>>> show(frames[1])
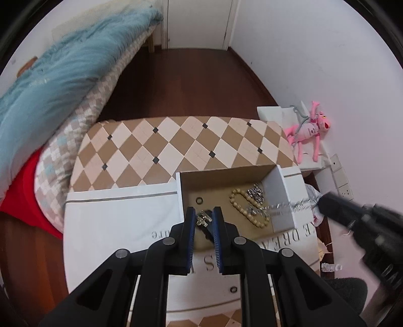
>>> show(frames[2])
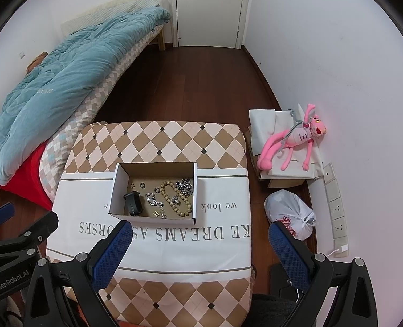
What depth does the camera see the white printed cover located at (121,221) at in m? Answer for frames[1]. 0.250 m
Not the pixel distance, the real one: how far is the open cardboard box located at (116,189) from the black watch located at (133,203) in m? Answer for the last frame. 0.056 m
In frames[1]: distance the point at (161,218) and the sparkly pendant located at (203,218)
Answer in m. 0.077 m
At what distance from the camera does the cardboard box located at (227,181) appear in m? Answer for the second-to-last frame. 0.286 m
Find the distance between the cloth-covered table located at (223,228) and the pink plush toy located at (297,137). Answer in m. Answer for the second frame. 0.635 m
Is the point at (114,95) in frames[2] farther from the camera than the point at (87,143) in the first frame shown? yes
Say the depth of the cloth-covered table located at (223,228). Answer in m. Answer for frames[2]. 0.346 m
